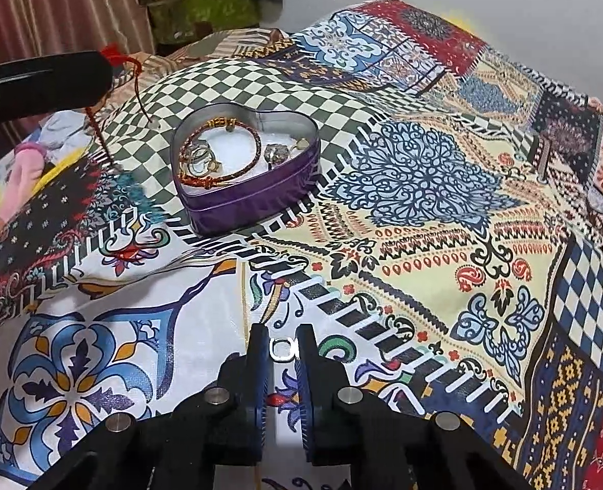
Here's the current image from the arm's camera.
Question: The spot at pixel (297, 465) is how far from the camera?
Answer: Seen from the camera, the spot at pixel (297, 465) lies at a depth of 3.4 in.

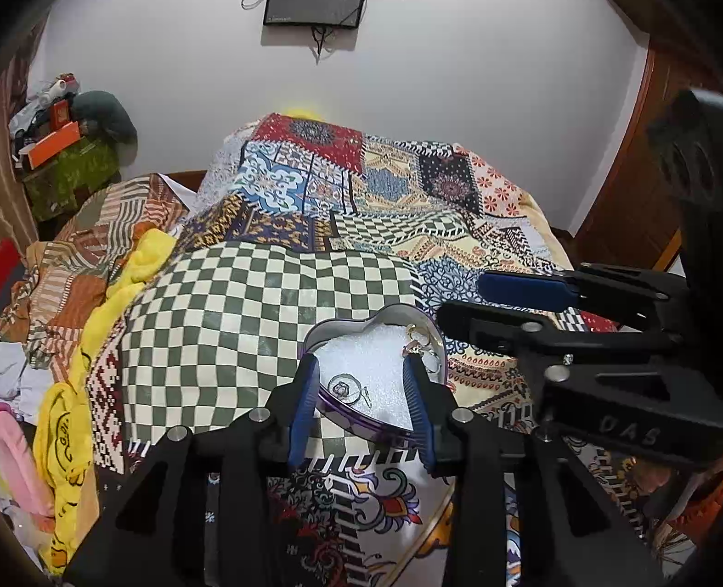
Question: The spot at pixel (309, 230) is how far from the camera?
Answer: Seen from the camera, the spot at pixel (309, 230) lies at a depth of 13.1 in.

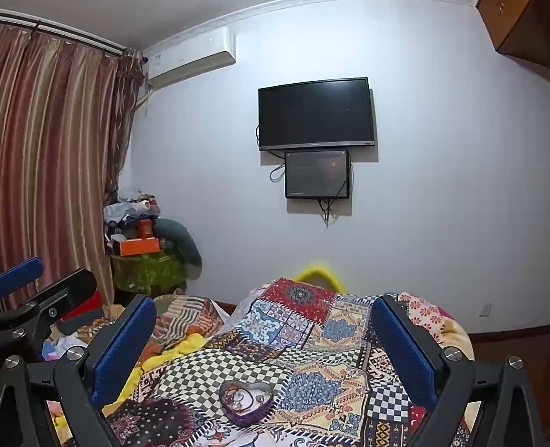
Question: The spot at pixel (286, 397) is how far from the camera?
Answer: Seen from the camera, the spot at pixel (286, 397) lies at a depth of 16.7 in.

